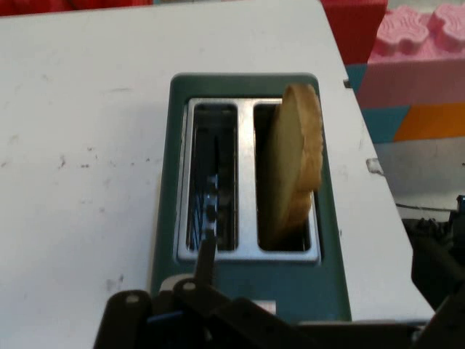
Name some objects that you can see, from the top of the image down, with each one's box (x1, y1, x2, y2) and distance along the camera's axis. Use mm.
1. red toy block: [321, 0, 387, 65], 872 mm
2. pink toy block: [357, 4, 465, 108], 977 mm
3. green toaster: [151, 73, 350, 324], 381 mm
4. bread slice: [257, 84, 323, 249], 302 mm

